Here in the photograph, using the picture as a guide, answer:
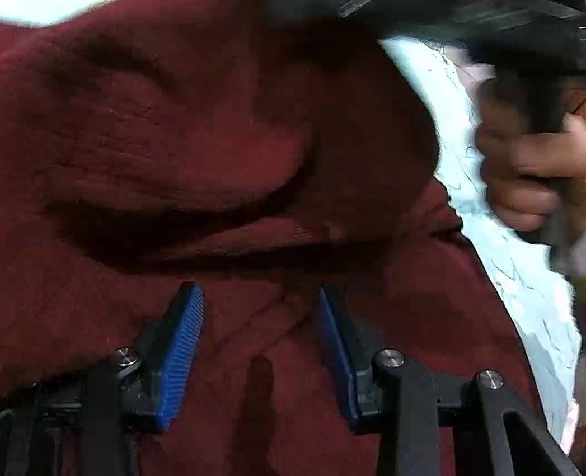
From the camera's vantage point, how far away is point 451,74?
0.67m

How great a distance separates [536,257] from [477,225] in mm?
179

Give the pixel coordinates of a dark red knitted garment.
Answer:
(55, 184)

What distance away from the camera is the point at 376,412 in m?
0.07

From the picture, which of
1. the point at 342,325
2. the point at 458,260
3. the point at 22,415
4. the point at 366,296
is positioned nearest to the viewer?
the point at 22,415

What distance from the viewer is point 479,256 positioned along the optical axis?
31.0 centimetres

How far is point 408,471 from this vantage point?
51 millimetres

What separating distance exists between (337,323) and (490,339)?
0.21 m

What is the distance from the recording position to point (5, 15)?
11.8 centimetres

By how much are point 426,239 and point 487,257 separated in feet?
0.41

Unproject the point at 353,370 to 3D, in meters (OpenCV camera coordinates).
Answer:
(0.016, 0.034, 0.082)

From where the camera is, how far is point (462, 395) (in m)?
0.07

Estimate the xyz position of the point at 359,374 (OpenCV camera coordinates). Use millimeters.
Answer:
(17, 34, 81)

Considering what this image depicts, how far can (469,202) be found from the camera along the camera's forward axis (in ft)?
1.16

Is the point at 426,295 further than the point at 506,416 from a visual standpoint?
Yes

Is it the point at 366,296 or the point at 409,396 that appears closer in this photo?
the point at 409,396

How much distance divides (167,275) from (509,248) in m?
0.40

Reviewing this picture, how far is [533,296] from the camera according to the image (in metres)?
0.35
